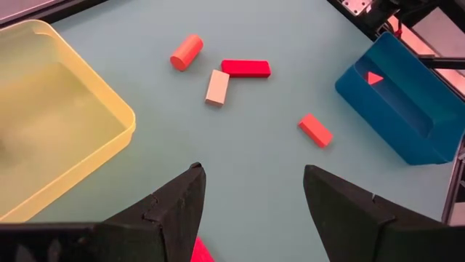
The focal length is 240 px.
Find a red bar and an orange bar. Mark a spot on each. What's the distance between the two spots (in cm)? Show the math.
Red bar: at (241, 68), depth ≈ 41.8 cm
Orange bar: at (215, 97), depth ≈ 38.1 cm
Gap across the image ≈ 7.2 cm
Depth gap = 41.8 - 38.1 = 3.7 cm
Straight-line distance = √(gap across the image² + depth gap²) = √(7.2² + 3.7²) = 8.1 cm
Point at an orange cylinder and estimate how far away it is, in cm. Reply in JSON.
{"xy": [183, 57], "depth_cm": 37.8}
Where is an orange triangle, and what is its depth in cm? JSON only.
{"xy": [373, 77], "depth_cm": 49.7}
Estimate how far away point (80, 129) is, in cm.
31.7
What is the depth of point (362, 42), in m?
0.576
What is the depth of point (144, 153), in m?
0.331
